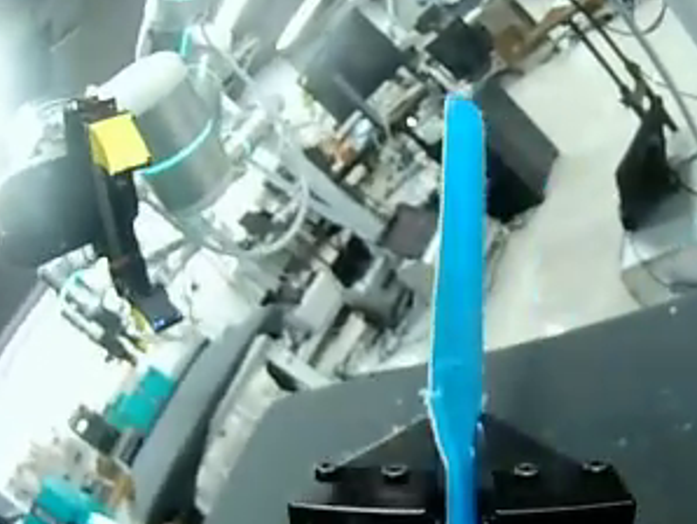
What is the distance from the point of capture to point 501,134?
2084 mm

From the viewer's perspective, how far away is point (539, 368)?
0.27 m

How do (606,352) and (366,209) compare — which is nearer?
(606,352)

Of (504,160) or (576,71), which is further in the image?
(576,71)

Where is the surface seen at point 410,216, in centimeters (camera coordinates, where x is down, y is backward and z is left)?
(-19.1, -205.9, -25.9)

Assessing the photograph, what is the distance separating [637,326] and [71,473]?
5138 millimetres

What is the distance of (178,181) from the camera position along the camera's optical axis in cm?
52.4

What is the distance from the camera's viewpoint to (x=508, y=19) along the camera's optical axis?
12.593 ft

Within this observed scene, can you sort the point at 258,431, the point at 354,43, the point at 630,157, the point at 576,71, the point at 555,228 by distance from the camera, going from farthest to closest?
the point at 576,71 > the point at 354,43 > the point at 555,228 > the point at 630,157 > the point at 258,431

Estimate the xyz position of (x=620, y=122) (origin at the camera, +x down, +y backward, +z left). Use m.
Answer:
(-0.647, -1.952, -1.225)

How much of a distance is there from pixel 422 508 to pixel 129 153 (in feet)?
0.69

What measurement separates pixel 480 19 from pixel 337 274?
9.335ft

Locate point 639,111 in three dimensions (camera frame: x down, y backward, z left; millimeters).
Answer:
(-388, -1053, -722)

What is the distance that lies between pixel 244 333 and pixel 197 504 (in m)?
0.50

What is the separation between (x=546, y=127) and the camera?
2647 mm

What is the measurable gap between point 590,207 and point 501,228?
50.4 cm

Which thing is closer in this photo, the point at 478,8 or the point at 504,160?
the point at 504,160

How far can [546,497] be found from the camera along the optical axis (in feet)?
0.24

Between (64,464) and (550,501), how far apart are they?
5199 millimetres

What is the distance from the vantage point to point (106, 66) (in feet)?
12.10

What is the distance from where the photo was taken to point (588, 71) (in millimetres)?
2725

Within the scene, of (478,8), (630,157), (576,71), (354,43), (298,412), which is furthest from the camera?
(478,8)

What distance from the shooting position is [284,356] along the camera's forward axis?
1367 millimetres
